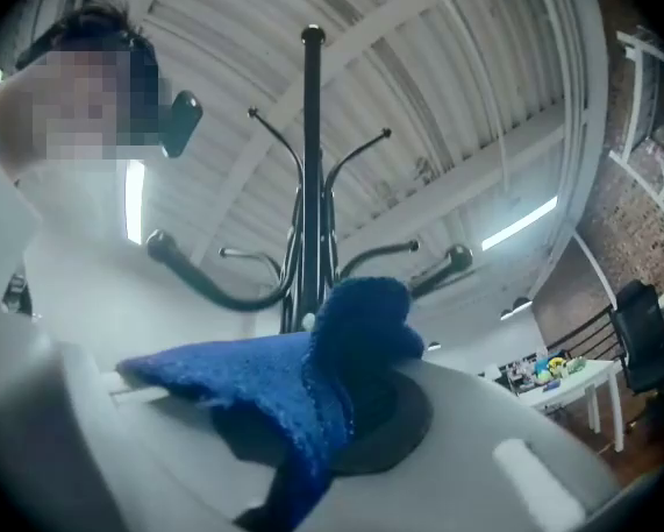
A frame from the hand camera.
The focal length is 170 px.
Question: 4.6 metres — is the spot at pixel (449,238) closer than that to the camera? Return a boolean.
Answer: true

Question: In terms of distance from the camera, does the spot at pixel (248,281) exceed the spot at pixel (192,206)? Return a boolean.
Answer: true

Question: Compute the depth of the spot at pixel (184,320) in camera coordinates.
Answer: 2.26 metres

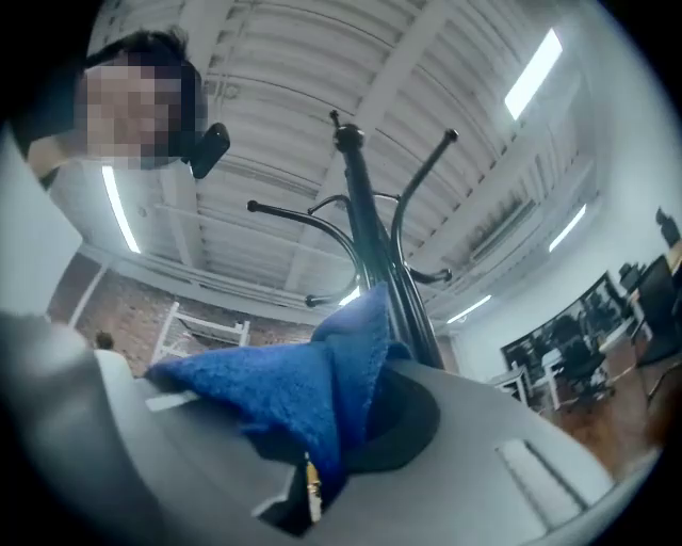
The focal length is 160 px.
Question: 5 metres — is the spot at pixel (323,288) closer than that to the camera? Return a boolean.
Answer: true

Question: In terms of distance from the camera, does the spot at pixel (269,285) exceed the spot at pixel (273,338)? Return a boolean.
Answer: true

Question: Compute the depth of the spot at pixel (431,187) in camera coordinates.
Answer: 1.67 metres

